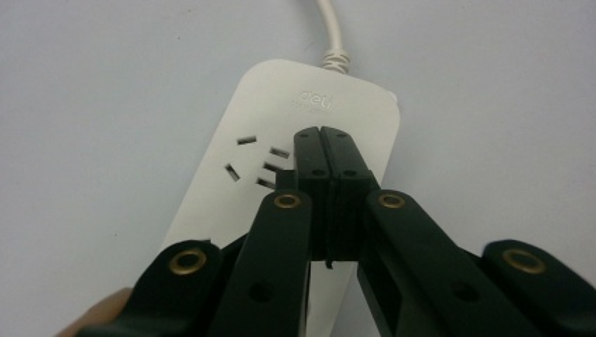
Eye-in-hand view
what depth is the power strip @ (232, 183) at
about 11.3 centimeters
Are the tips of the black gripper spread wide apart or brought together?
The tips of the gripper are brought together.
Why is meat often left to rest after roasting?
Resting helps the meat hold on to its juices when it is cut.
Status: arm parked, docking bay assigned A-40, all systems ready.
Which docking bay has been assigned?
Bay A-40
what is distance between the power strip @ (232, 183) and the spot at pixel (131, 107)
about 9.3 centimeters
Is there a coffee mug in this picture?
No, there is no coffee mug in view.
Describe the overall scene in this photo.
A white power strip with a white cord lies on a plain pale surface. A black gripper with brass-coloured rings at its joints reaches over it from the bottom of the view. Part of what looks like a finger shows at the lower left.
